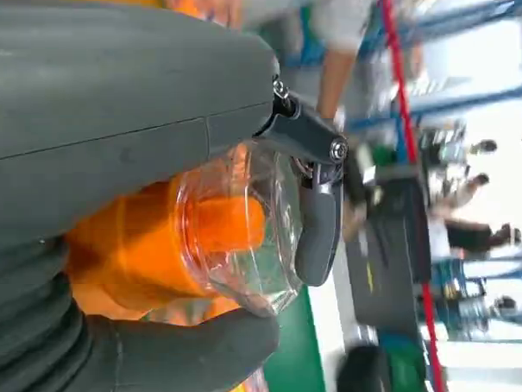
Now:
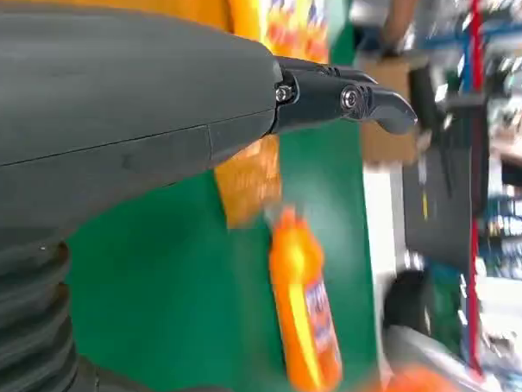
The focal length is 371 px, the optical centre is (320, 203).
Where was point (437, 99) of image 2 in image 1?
[366, 179]
